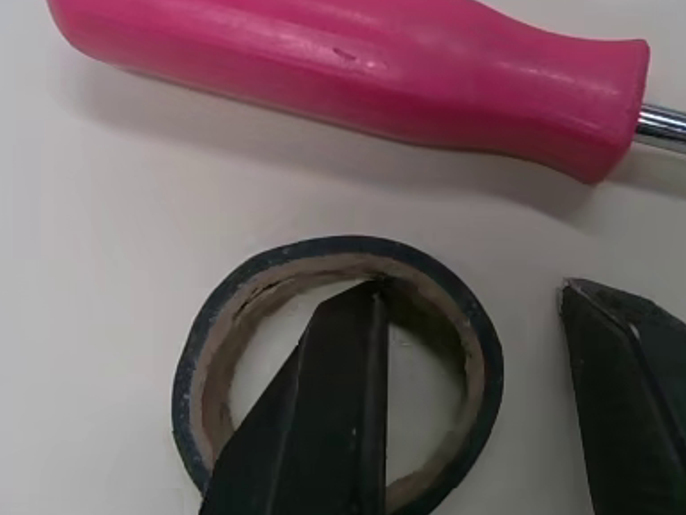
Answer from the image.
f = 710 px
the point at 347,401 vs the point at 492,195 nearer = The point at 347,401.
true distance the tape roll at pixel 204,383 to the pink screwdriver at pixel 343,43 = 4.8 cm.
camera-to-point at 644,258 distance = 9.9 cm.
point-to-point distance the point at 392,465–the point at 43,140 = 7.2 cm.
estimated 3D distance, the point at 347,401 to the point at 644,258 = 5.5 cm.
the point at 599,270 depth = 9.9 cm.
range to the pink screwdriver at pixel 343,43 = 9.2 cm.
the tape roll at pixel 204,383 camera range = 9.4 cm.
